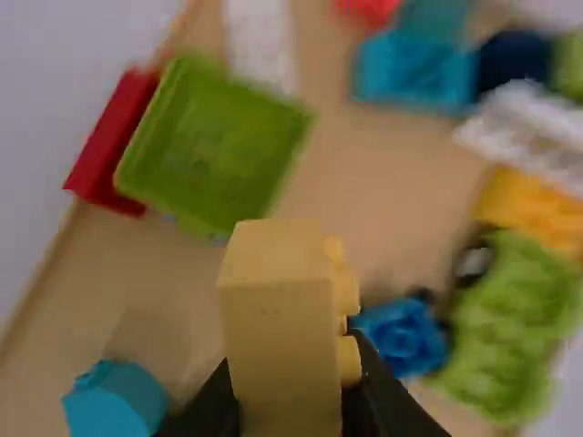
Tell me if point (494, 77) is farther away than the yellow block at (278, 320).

yes

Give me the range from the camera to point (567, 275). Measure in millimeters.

It's 190 mm away.

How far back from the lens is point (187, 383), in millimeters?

195 mm from the camera.

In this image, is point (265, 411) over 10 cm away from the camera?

no

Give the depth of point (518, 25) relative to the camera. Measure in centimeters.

Approximately 22.6 cm.

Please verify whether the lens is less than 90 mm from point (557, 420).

no

